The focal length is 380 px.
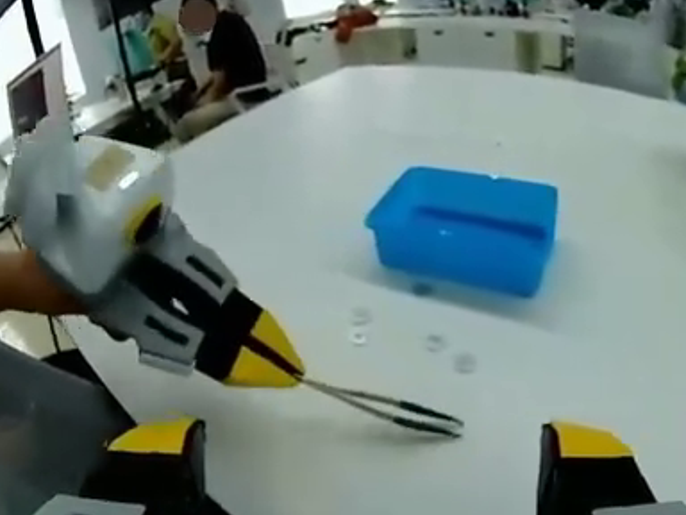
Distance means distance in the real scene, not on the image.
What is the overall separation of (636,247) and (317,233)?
0.367 metres

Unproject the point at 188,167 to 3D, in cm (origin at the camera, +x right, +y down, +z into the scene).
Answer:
(-31.1, -17.6, 69.5)

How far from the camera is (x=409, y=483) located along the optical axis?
20.6cm

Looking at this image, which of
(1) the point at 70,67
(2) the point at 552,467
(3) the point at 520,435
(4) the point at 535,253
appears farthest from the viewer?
(1) the point at 70,67

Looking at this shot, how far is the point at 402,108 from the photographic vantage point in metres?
0.750

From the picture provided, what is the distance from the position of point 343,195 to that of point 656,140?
603 mm

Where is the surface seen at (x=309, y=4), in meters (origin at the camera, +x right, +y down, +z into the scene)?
(-0.552, -3.702, 4.651)

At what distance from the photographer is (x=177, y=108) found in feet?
6.758

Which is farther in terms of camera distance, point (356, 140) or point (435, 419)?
point (356, 140)

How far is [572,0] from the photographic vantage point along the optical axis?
137.98 inches

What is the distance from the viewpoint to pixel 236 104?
1.920 meters

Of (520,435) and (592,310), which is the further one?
(592,310)

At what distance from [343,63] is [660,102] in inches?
105.06

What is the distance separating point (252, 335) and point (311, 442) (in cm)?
9.2

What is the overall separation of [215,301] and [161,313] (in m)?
0.033

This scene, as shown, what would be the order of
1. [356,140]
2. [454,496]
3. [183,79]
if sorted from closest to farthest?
[454,496]
[356,140]
[183,79]

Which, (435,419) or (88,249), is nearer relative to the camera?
(88,249)

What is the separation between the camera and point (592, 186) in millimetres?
418

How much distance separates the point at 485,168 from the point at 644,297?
0.291 m

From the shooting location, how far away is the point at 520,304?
0.301m

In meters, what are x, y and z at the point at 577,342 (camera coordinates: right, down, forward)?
(0.188, 0.071, 0.257)

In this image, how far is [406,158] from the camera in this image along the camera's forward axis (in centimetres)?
55.3

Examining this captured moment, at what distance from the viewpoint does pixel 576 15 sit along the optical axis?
43.95 inches
